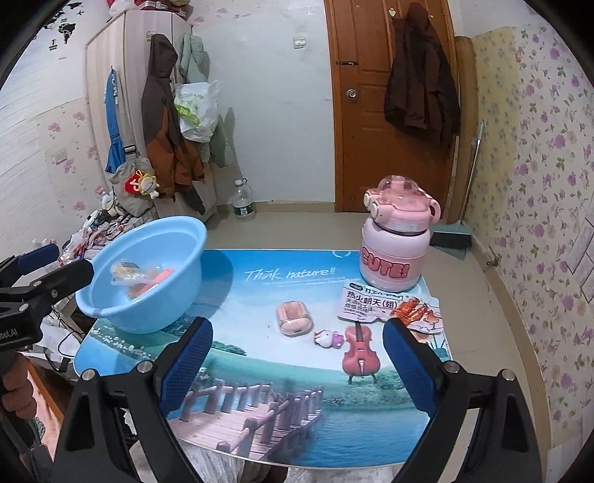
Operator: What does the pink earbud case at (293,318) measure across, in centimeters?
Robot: 4.1 cm
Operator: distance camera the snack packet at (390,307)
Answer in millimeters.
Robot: 298 mm
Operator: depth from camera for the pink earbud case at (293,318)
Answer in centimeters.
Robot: 27.1 cm
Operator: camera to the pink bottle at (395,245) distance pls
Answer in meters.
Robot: 0.277 m
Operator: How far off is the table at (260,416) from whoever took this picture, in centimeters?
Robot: 19.1 cm
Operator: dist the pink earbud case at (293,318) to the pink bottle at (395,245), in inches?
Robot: 6.3 in
